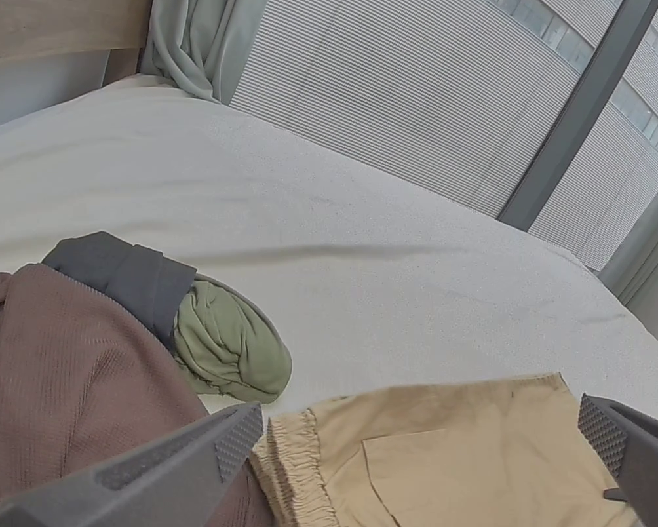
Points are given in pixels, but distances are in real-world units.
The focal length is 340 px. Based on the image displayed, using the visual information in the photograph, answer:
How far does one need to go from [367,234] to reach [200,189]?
1.045 ft

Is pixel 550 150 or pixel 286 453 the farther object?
pixel 550 150

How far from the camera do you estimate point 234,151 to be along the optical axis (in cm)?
74.9

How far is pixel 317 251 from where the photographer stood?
1.803 ft

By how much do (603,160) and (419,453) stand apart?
166.6 cm

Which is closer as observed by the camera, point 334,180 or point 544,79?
point 334,180

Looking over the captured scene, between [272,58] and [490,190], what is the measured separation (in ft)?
3.51

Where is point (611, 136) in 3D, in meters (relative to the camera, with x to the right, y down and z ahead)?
(1.287, -0.591, 1.148)

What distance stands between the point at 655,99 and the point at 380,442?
6.381 ft

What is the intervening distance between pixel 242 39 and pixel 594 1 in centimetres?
144.6

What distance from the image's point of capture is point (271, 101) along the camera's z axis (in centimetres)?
113.7

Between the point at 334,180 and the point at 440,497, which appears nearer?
the point at 440,497

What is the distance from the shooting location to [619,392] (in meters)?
0.50

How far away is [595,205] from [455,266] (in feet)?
4.11

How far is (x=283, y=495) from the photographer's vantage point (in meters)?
0.20

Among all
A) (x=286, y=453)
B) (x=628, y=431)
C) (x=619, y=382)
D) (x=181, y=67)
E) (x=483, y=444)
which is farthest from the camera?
(x=181, y=67)

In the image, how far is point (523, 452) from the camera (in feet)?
0.99

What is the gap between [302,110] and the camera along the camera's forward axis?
116.5 centimetres

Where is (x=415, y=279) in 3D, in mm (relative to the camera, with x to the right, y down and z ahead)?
(153, 30, 598)

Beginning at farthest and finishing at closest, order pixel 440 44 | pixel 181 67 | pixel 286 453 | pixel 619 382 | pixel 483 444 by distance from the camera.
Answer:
pixel 440 44
pixel 181 67
pixel 619 382
pixel 483 444
pixel 286 453

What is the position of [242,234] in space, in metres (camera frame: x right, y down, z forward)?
(-0.126, -0.041, 0.501)

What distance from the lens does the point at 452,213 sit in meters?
1.09

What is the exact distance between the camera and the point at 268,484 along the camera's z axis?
0.22m
